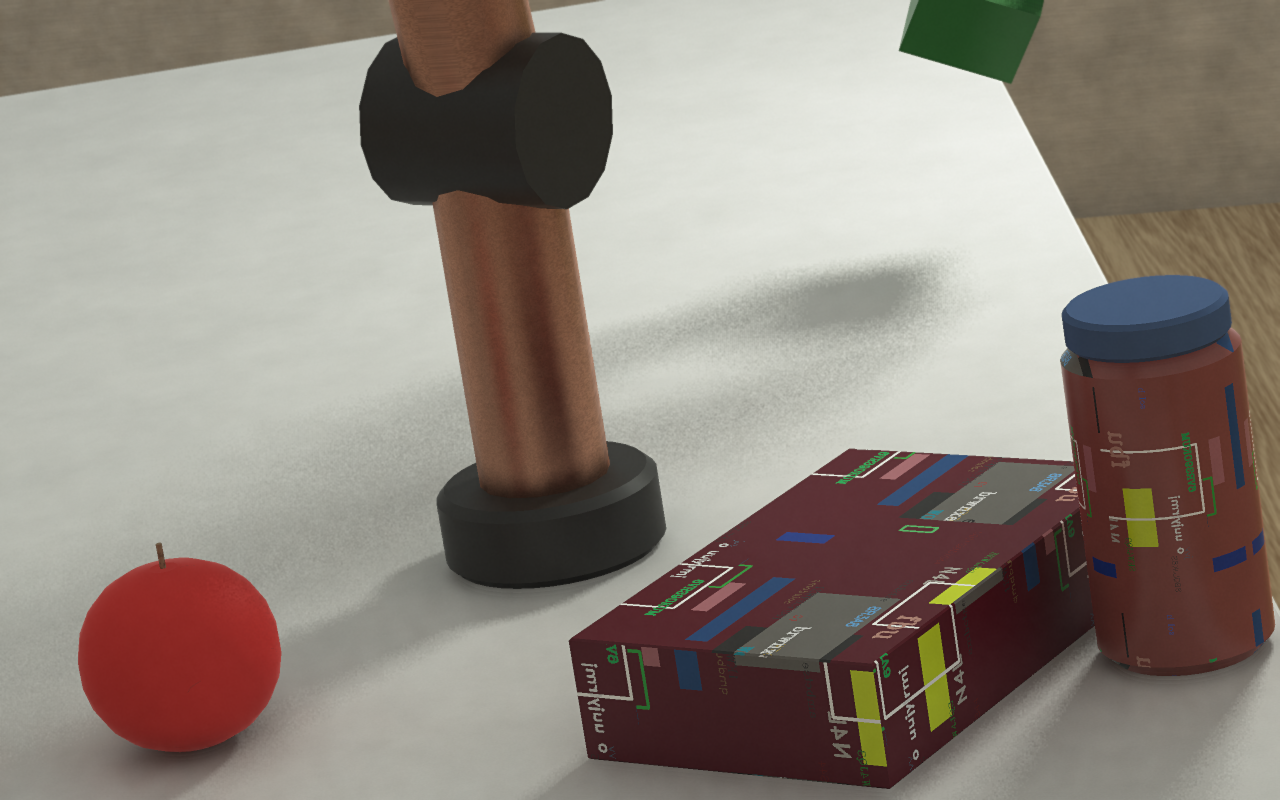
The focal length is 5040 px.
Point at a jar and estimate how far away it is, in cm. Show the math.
Location: (1166, 475)
Edge pixels: (1141, 277), (1191, 674)
Size in pixels = √((1191 - 1141)² + (674 - 277)²) = 400 px
True size ≈ 15.3 cm
Distance = focal length · true size / size in pixels = 5040 · 15.3 / 400 = 192.8 cm
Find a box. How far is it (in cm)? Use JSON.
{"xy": [844, 622], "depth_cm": 189.6}
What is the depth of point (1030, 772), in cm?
186.1
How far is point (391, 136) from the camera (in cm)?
210.1
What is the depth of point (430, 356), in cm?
248.1
